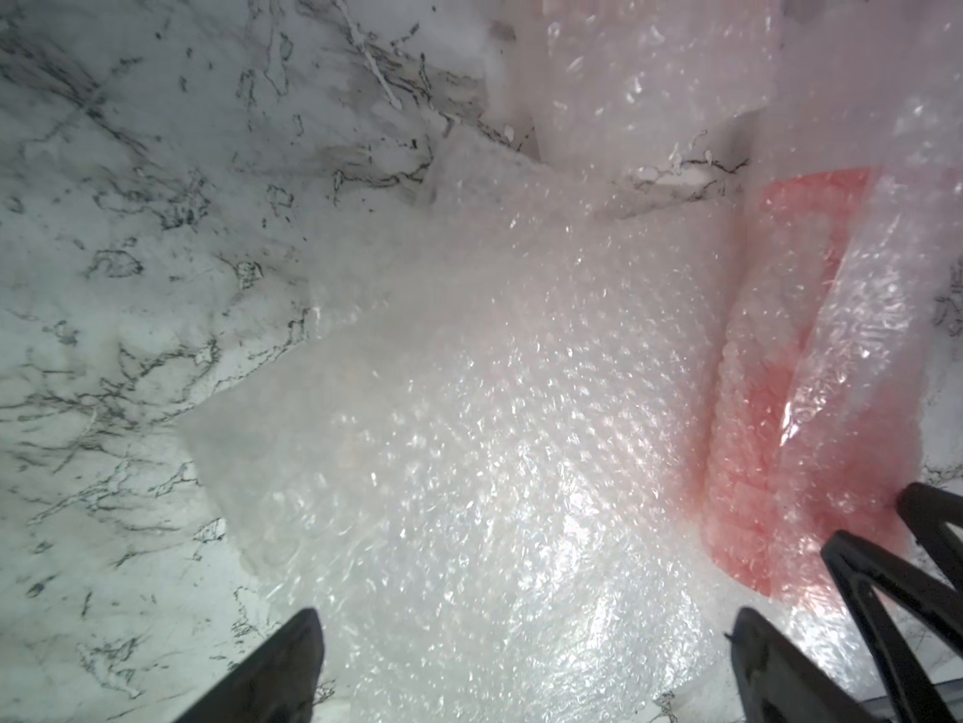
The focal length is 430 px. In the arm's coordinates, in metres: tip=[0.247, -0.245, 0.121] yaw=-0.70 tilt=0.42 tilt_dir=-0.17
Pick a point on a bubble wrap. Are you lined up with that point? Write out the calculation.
Bubble wrap: at (451, 472)
Going straight down, the gripper lands at: (430, 448)
Offset right in the image ≈ 0.008 m
Offset up in the image ≈ -0.011 m
Image right, in the arm's axes = (cos(yaw), sin(yaw)) = (cos(-0.70), sin(-0.70)) = (0.765, -0.644)
Image up, in the arm's axes = (-sin(yaw), cos(yaw)) = (0.644, 0.765)
Move = offset right × image right + offset up × image up = 0.008 × (0.765, -0.644) + (-0.011) × (0.644, 0.765) = (-0.001, -0.014) m
Target = tip + move = (0.247, -0.245) + (-0.001, -0.014) = (0.246, -0.259) m
Length of the move = √((-0.001)² + (-0.014)²) = 0.014 m
Lined up (within 0.02 m)? 0.014 < 0.02, so yes
